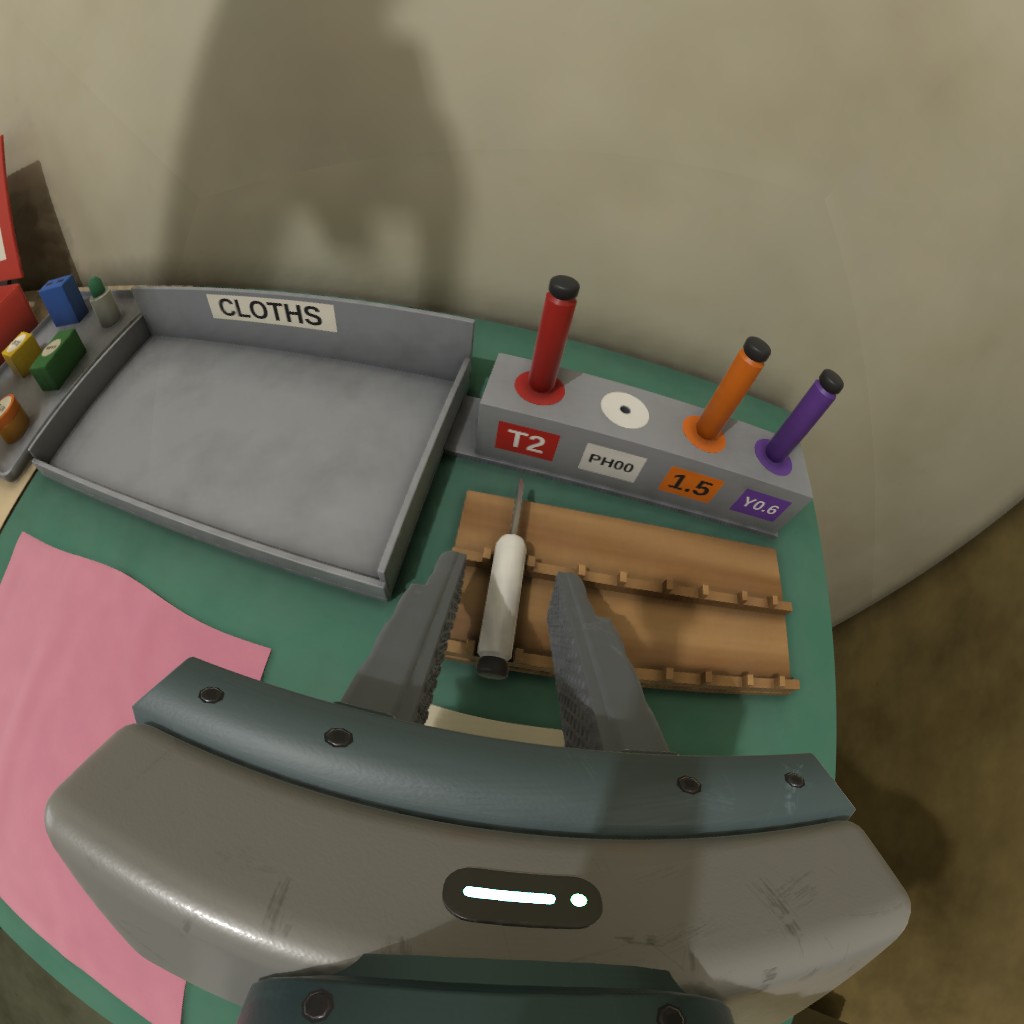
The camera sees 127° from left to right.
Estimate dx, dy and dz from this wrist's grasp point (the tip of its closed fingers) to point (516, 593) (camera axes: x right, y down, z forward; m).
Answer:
(0.004, 0.005, 0.012)

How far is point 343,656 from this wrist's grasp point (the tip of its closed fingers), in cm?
9.3

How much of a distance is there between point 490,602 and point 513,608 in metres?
0.011

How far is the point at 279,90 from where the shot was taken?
0.709 ft

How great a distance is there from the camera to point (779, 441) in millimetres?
247

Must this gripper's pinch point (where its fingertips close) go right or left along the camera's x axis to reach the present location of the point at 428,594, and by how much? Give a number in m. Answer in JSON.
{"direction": "left", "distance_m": 0.026}

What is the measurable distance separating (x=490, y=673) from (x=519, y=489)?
0.103m

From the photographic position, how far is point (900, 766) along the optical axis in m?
0.454

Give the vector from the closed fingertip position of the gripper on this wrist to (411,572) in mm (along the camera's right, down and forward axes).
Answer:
(-53, -1, 40)

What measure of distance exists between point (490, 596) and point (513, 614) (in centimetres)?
1.4

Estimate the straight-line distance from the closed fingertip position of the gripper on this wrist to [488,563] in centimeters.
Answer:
3.6

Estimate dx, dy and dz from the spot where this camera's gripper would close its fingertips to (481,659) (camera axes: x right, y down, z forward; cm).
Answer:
(-1.2, 3.2, -0.6)

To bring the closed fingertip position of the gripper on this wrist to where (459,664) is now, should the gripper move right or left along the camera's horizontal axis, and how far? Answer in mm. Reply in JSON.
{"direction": "left", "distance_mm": 24}

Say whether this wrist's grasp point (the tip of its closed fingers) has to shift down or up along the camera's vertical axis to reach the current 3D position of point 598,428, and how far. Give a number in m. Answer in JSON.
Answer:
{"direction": "up", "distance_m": 0.080}

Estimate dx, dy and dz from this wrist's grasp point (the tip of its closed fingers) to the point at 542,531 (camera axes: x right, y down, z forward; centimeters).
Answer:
(1.9, -2.3, 5.8)

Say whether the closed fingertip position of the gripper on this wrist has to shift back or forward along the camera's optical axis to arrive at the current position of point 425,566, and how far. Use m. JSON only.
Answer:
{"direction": "forward", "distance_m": 0.043}

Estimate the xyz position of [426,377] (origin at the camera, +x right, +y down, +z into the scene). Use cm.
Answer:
(-6.1, -9.7, 31.9)

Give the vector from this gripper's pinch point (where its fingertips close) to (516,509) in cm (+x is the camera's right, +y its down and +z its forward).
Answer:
(0.4, -3.5, 4.2)

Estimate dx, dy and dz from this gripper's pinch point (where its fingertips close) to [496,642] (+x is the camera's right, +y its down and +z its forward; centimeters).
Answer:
(-0.5, 2.5, -0.4)

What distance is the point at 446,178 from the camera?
0.280 m
